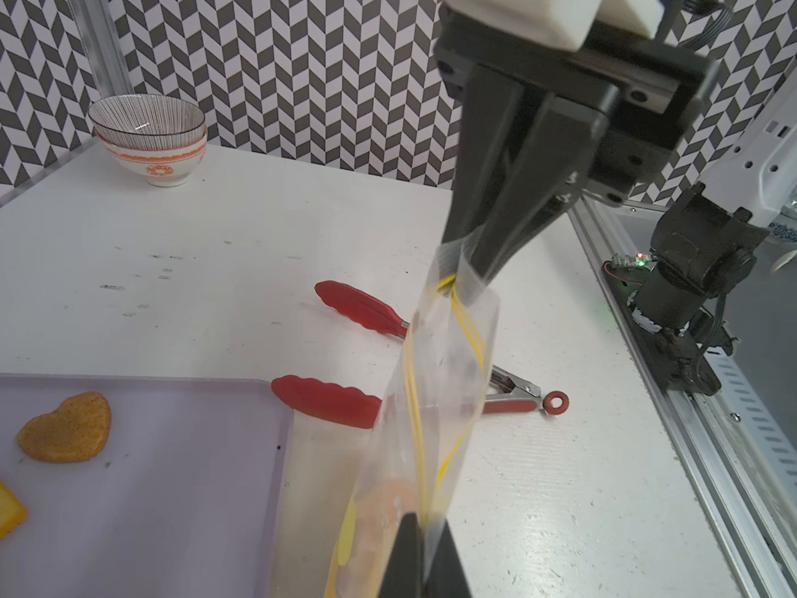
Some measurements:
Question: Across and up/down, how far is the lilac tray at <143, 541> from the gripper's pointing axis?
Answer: 15.4 centimetres to the left, 14.1 centimetres down.

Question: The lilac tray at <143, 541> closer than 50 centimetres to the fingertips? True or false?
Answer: True.

